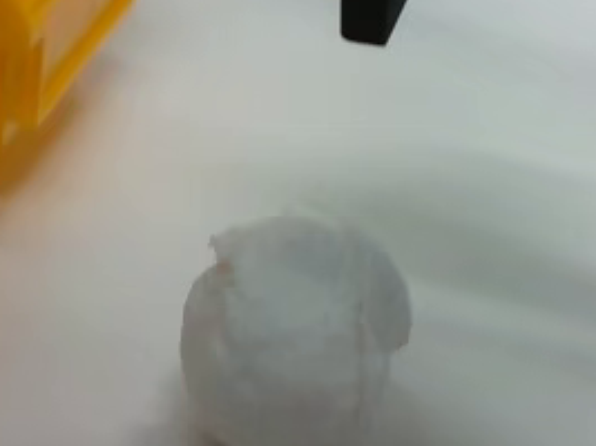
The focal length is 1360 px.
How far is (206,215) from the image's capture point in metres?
0.396

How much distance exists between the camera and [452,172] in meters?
0.456

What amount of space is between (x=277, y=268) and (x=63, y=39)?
0.130m

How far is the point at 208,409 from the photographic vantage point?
11.16 inches

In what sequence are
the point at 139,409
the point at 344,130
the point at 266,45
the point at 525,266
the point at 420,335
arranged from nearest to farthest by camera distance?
the point at 139,409, the point at 420,335, the point at 525,266, the point at 344,130, the point at 266,45

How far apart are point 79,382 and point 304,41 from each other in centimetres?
25.2

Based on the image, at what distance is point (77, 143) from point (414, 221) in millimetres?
107

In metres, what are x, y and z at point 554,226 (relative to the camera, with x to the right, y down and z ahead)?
(0.082, 0.001, 0.436)

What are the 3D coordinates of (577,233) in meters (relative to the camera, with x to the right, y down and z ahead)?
(0.089, 0.003, 0.434)

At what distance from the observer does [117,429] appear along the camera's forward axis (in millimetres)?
301

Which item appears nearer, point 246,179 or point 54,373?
point 54,373

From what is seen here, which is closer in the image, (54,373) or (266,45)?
(54,373)

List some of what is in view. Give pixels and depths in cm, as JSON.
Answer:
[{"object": "paper ball", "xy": [293, 333], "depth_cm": 27.4}]

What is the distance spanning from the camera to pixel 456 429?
328 millimetres

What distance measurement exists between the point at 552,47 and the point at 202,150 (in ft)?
0.689

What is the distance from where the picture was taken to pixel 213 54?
19.87 inches

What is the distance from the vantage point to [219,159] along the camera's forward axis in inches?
16.93

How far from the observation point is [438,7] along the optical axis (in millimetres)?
602
